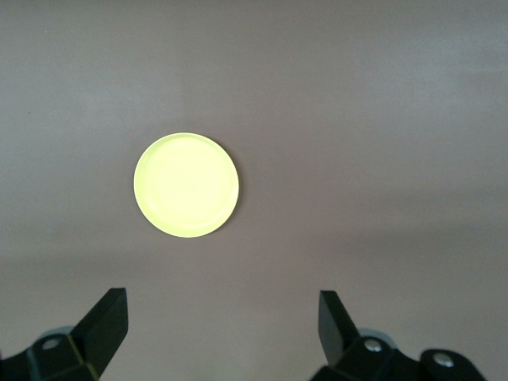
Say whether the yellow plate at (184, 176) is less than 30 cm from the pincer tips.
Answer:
No.
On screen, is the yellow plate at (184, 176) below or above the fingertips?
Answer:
Above.
